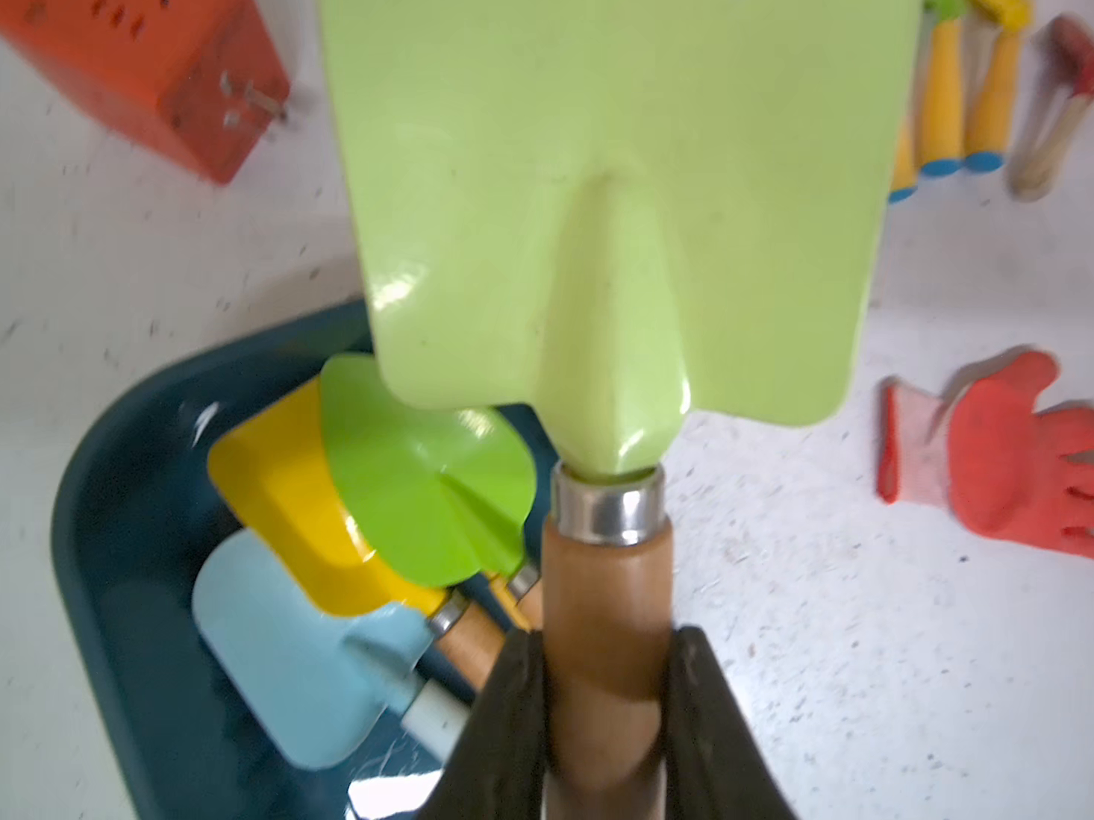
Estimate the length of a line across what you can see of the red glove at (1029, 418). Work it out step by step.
Real size: about 12.5 cm
Edge pixels: (1005, 539), (1043, 353)
Apparent size = sqrt((1043 - 1005)^2 + (539 - 353)^2) = 190 px
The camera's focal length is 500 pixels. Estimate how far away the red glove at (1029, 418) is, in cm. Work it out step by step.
Distance = focal length * real size / apparent size = 500 * 12.5 / 190 = 32.9 cm
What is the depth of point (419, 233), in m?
0.070
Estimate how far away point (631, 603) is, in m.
0.077
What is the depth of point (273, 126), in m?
0.240
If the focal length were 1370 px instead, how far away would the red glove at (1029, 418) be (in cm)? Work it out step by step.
Distance = focal length * real size / apparent size = 1370 * 12.5 / 190 = 90.1 cm
